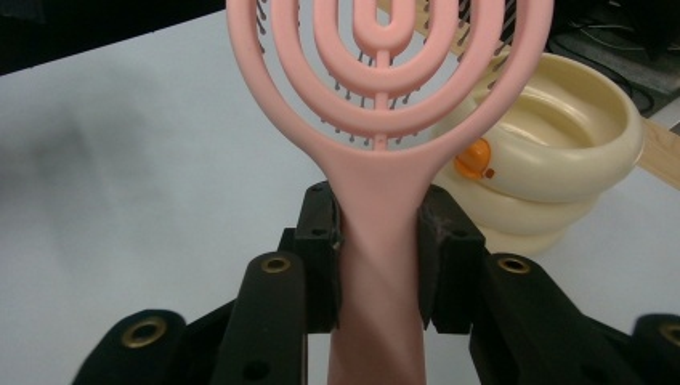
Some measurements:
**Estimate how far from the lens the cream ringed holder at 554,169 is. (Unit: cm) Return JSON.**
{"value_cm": 15.7}

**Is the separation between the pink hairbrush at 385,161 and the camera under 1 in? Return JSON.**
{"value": false}

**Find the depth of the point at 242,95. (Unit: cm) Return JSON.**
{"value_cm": 33.3}

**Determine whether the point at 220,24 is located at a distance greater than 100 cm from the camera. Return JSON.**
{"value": false}

